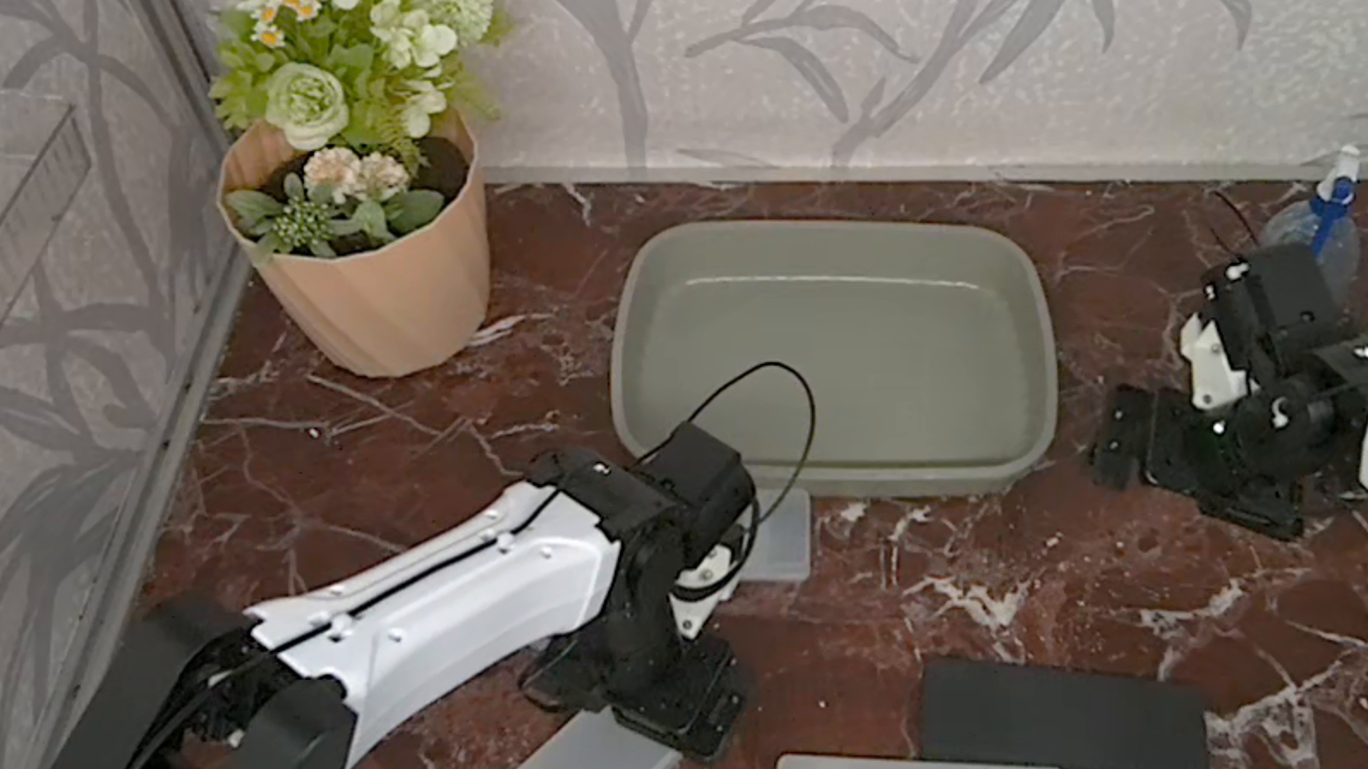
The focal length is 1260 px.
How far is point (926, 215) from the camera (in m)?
1.22
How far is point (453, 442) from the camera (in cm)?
104.7
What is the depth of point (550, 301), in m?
1.15
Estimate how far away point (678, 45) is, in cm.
116.1
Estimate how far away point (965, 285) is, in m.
1.14
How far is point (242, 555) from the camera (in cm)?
98.1
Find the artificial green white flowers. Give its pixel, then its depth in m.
(344, 52), 0.919 m
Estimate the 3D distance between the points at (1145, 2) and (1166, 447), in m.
0.50
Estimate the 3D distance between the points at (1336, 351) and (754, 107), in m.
0.69
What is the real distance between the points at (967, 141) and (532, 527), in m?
0.76
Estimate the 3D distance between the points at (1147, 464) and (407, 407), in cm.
61.6
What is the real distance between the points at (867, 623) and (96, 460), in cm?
64.0
